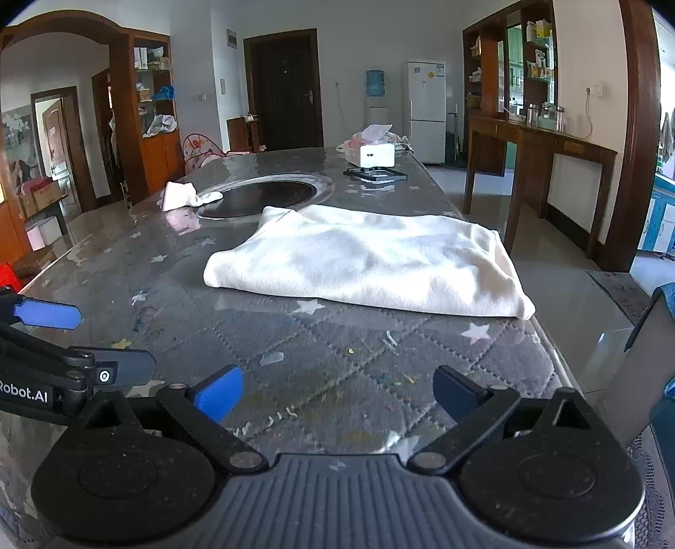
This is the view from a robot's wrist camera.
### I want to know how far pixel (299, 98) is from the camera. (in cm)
388.9 cm

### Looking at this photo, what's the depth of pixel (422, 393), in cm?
17.7 cm

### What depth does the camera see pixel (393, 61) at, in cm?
340.0 cm

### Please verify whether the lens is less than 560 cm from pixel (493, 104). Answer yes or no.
yes

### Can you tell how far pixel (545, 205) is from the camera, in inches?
85.7 in

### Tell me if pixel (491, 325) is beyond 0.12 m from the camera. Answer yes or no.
yes

